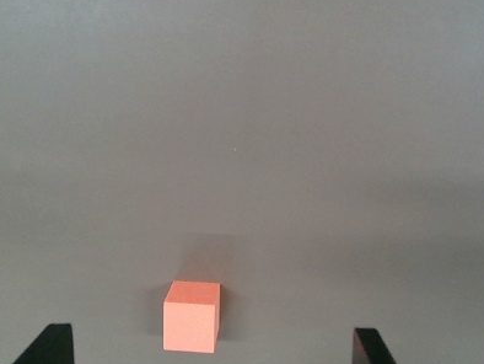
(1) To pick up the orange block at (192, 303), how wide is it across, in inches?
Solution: 2.6 inches
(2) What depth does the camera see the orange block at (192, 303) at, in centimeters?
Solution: 56.1 centimeters
